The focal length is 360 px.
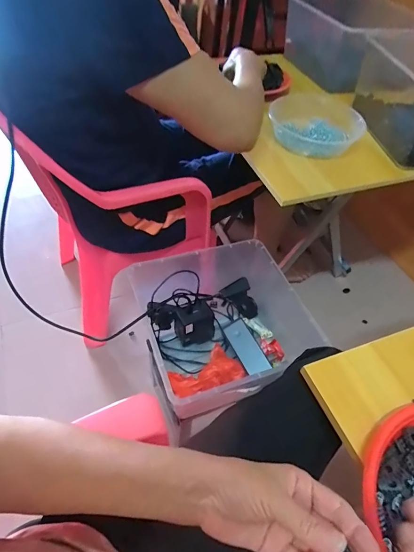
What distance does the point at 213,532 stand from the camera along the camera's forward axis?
0.952 feet

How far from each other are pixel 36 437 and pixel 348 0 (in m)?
1.298

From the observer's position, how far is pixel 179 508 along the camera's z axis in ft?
0.980

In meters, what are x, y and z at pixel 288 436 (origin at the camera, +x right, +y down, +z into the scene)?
(0.108, 0.212, 0.480)

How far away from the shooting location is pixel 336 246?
112.9 centimetres

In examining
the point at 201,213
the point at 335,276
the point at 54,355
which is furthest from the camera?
the point at 54,355

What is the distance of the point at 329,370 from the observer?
0.456 meters

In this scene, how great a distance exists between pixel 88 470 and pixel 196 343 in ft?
1.587

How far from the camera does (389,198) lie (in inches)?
49.01

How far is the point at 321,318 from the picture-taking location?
126.2cm

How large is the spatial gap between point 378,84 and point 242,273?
0.540 metres

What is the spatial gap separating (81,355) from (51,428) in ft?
3.986

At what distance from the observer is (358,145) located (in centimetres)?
71.6

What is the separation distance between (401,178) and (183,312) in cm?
49.9

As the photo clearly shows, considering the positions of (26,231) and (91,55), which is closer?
(91,55)

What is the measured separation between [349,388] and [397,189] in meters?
0.975

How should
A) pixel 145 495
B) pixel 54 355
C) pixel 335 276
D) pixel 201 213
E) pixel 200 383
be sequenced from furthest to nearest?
pixel 54 355, pixel 335 276, pixel 201 213, pixel 200 383, pixel 145 495

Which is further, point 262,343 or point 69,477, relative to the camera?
point 262,343

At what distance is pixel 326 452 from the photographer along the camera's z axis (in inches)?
18.40

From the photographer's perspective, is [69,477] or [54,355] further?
[54,355]

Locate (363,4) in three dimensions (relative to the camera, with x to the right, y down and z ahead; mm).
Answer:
(451, -783, 1047)

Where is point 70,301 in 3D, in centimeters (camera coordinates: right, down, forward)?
(-47.9, 8.9, 127.9)

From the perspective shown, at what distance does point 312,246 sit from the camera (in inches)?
52.92
